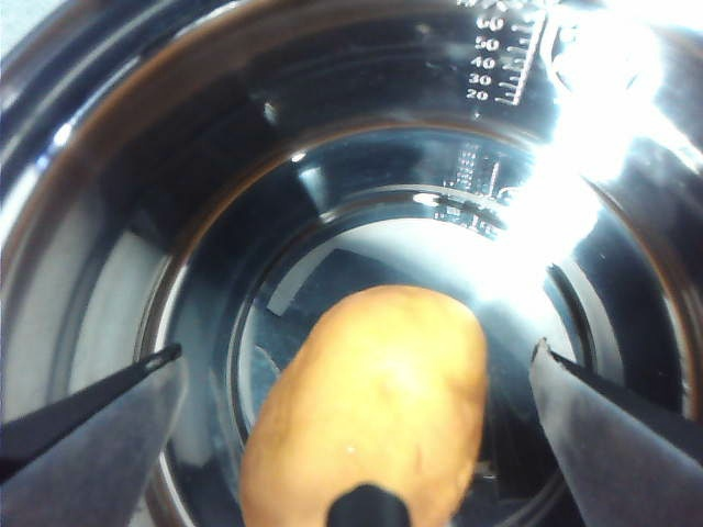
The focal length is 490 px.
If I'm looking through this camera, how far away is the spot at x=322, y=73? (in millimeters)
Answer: Roughly 138 millimeters
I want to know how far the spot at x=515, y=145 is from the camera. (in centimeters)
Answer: Roughly 16.1 centimeters
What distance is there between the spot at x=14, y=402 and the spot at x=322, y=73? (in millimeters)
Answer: Roughly 114 millimeters
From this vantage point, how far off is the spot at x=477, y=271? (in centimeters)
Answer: Roughly 19.1 centimeters
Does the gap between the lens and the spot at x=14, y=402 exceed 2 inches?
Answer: Yep
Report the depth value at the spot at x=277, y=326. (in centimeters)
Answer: Roughly 19.1 centimeters
